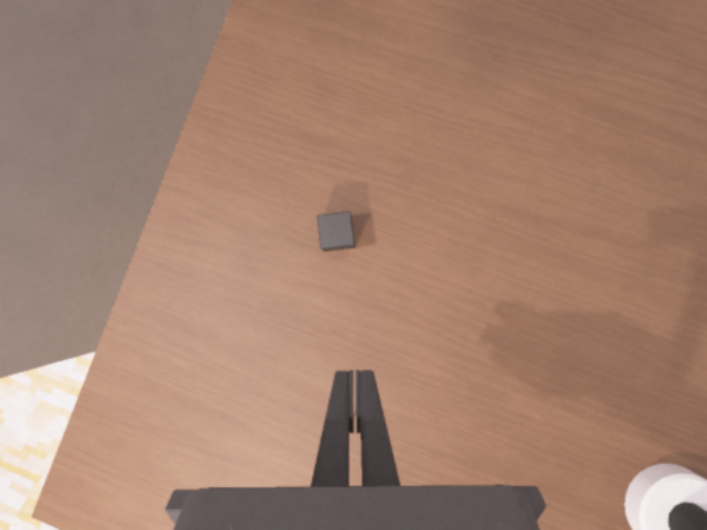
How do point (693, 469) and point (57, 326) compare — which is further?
point (57, 326)

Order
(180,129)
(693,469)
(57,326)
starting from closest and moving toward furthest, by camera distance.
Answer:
(693,469) < (57,326) < (180,129)

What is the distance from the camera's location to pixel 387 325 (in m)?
0.342

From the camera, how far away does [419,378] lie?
13.34 inches

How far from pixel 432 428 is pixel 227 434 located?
0.759 feet

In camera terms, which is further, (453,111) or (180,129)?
(180,129)

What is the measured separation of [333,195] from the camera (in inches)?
13.79

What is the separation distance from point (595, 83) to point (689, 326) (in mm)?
288

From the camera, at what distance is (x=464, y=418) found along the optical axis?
335 millimetres

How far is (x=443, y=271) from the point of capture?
34.2cm

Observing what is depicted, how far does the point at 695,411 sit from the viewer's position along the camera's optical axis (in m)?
0.327

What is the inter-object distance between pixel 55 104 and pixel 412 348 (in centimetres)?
65.8

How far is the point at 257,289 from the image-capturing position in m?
0.349

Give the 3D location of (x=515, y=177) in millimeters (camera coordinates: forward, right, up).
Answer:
(343, 183, 99)

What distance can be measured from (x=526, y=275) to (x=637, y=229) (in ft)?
0.430

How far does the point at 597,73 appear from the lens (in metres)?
0.345

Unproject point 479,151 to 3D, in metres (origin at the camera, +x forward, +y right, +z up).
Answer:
(0.346, 0.144, 0.130)
